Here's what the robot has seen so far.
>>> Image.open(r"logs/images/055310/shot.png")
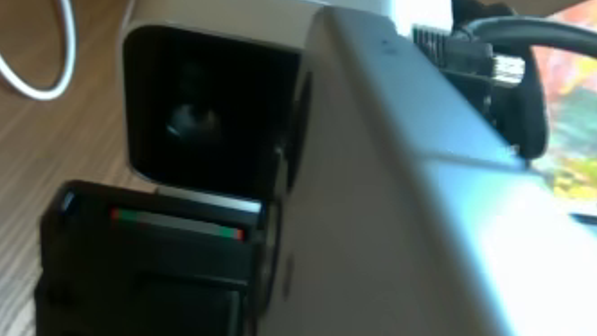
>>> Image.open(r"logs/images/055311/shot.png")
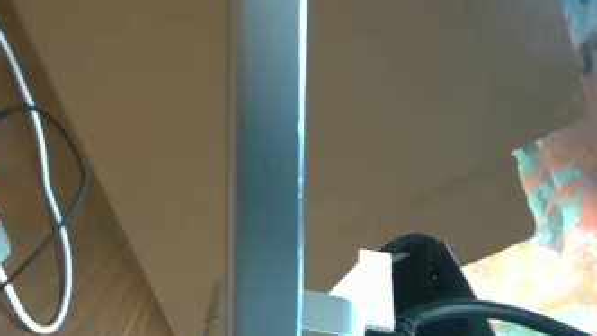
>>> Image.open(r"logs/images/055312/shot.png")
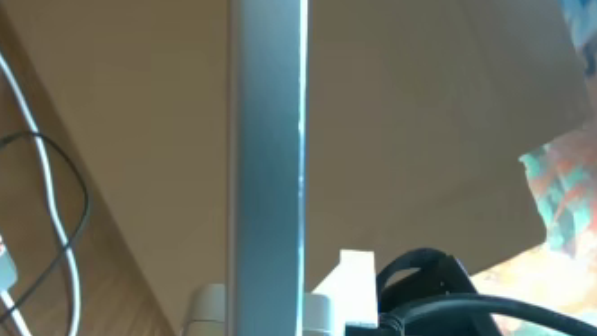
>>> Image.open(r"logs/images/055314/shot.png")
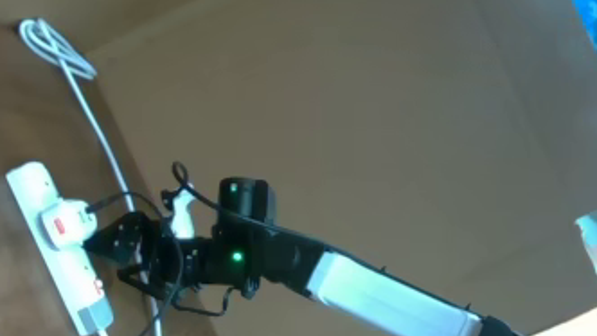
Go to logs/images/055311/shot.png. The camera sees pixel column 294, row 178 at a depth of 2.6 in.
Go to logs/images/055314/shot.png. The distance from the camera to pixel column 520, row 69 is 38.6 in.
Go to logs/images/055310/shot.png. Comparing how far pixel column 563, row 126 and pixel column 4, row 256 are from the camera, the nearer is pixel column 4, row 256.
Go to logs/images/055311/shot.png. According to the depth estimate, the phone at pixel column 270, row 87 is 2.5 in from the camera.
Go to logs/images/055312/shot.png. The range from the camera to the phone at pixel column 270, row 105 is 2.5 in.
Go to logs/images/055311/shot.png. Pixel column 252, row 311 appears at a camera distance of 2.6 in.
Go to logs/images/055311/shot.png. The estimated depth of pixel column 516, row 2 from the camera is 36.2 in.
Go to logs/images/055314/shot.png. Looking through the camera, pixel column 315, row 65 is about 39.4 in away.
